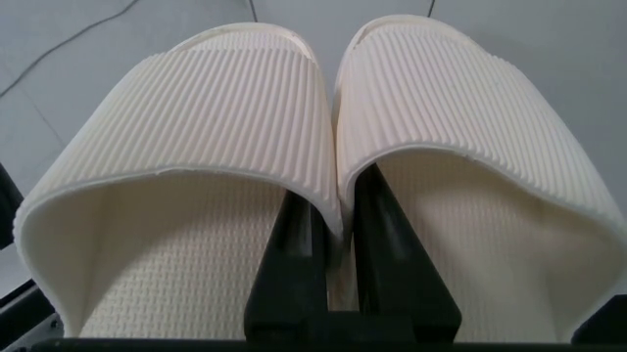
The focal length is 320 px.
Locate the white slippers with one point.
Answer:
(245,137)

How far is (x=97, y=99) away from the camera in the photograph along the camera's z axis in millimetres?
844

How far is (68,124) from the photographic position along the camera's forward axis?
2.675 ft
